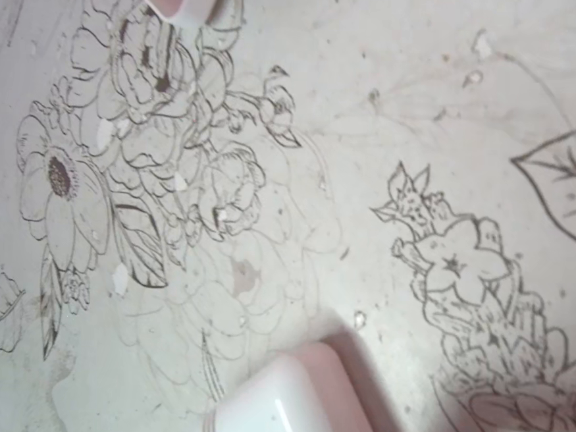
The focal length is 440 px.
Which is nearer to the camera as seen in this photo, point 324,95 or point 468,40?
point 468,40

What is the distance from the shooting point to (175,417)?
172 millimetres

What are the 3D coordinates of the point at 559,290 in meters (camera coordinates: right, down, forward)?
(0.056, 0.014, 0.082)

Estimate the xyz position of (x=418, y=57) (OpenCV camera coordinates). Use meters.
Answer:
(0.032, -0.036, 0.106)

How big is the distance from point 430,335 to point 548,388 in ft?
0.093

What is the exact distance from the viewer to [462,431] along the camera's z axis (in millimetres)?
96

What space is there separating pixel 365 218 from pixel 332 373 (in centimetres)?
3.9

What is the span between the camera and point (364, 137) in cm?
11.7

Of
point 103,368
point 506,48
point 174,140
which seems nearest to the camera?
point 506,48

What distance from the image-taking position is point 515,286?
88 millimetres

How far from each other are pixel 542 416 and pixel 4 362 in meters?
0.280

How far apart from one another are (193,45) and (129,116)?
44mm

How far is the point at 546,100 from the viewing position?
0.278ft

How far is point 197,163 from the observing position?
164 millimetres

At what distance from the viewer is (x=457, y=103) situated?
99 mm

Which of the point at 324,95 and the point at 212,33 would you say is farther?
the point at 212,33

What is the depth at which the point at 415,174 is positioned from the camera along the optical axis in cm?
10.6

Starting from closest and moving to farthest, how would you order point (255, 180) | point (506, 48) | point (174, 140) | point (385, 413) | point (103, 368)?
point (506, 48), point (385, 413), point (255, 180), point (174, 140), point (103, 368)

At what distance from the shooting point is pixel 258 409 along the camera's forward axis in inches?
4.64

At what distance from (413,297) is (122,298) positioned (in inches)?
5.19

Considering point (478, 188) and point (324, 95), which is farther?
point (324, 95)

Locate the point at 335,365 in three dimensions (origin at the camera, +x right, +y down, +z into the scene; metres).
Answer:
(0.013, 0.038, 0.119)

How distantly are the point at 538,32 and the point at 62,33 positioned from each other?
214mm
